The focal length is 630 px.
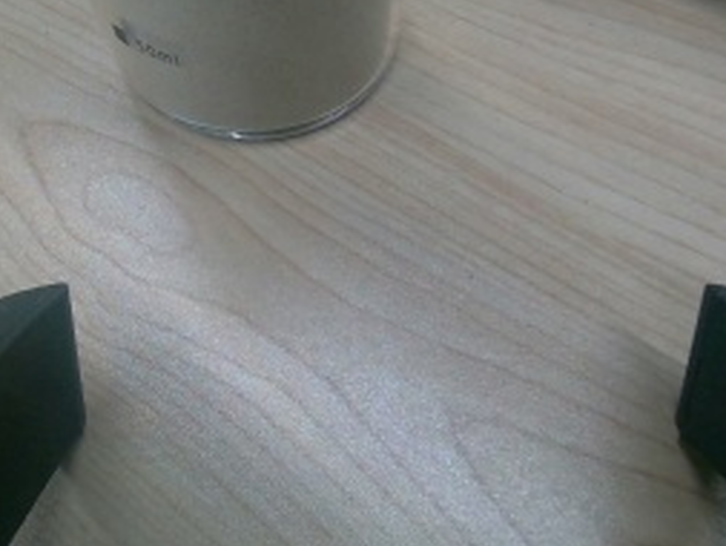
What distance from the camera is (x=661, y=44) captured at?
0.383ft

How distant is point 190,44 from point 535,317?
6.2 cm

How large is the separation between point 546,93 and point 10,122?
9.4 cm

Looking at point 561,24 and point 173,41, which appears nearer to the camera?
point 173,41

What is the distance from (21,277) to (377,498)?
0.200 feet

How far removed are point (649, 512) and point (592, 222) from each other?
0.138 ft

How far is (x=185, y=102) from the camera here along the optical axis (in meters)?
0.10

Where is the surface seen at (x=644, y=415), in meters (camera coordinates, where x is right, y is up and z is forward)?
(0.037, -0.019, 0.085)

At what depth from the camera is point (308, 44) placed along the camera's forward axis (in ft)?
0.29

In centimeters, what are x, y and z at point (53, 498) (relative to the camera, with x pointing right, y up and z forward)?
(-3.9, -2.8, 7.6)

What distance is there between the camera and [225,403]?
8.3 centimetres

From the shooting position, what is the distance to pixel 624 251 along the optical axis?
96 millimetres

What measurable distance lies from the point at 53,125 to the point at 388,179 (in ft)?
0.19

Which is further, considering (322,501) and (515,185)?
(515,185)

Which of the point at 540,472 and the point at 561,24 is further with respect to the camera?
the point at 561,24

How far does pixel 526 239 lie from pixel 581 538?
42mm

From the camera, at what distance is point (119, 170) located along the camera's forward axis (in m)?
0.10

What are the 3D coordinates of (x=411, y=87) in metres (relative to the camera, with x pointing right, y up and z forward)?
(0.008, 0.033, 0.110)

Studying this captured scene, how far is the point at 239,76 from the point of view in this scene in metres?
0.09

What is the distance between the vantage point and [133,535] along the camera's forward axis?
0.246 feet

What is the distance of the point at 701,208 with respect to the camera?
10.0 centimetres
